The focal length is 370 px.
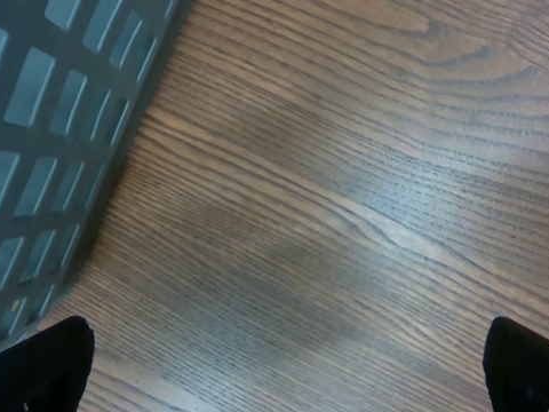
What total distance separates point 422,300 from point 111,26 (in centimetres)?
22.2

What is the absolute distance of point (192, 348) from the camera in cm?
24.8

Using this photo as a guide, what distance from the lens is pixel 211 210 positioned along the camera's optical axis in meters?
0.24

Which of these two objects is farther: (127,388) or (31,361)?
(127,388)

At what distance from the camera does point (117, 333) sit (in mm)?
254

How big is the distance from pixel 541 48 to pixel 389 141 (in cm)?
10.8

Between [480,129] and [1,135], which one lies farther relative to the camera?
[480,129]

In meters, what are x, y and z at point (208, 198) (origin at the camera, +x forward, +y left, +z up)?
(0.245, 0.043, 0.005)

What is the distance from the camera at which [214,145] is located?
0.24m

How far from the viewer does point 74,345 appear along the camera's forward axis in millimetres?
89

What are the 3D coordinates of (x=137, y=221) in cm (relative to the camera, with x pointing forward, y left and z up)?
(25.1, 9.2, -1.0)

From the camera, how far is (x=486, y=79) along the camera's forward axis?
226 mm

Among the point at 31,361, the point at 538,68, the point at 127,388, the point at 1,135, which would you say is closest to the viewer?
the point at 31,361

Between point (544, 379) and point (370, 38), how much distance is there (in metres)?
0.21

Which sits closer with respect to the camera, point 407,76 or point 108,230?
point 407,76

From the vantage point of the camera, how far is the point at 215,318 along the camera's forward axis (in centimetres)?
24.6

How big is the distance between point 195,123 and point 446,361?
22.2 centimetres

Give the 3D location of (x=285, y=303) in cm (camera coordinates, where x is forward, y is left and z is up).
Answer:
(24.1, -0.7, -6.3)

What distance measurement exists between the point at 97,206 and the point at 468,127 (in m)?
0.23

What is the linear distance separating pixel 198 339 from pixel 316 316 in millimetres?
80

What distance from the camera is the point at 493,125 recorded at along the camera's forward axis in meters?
0.23

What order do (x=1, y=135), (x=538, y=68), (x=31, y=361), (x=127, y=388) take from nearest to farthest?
(x=31, y=361) < (x=1, y=135) < (x=538, y=68) < (x=127, y=388)

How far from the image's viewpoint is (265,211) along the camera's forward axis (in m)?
0.24
